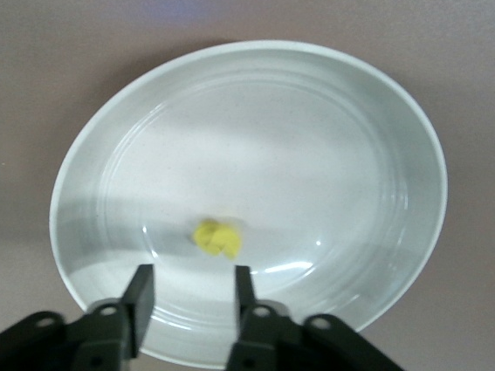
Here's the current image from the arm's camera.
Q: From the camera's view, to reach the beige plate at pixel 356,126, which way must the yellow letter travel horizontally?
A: Right
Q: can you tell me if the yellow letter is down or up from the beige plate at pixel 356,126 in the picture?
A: Down
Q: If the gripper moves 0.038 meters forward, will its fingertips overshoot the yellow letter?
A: Yes
